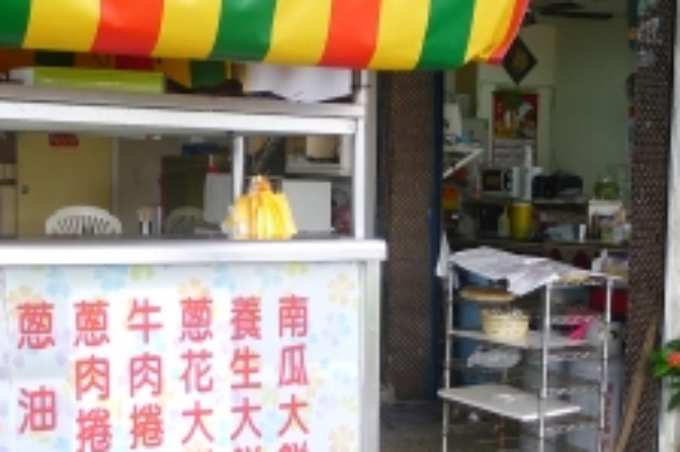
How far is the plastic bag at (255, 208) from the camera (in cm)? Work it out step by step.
Edge pixels: (222, 226), (297, 226)
Actual size ≈ 18.6 cm
Size in pixels = 297 - 222 = 75 px
Focal length ≈ 1280 px
Depth = focal length * actual size / size in pixels = 1280 * 18.6 / 75 = 317.4 cm
